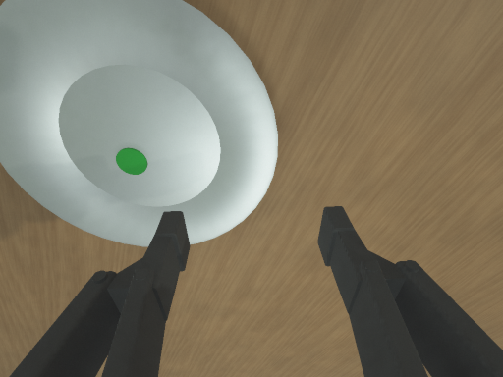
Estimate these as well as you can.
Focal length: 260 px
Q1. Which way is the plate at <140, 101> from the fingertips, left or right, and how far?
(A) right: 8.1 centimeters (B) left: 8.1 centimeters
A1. (B) left: 8.1 centimeters

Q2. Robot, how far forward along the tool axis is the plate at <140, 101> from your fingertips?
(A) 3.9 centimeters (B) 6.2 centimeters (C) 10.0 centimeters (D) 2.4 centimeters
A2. (C) 10.0 centimeters

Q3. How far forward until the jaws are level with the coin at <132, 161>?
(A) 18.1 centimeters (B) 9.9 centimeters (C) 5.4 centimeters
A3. (B) 9.9 centimeters

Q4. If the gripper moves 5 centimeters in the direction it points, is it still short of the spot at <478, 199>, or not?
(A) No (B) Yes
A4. (B) Yes

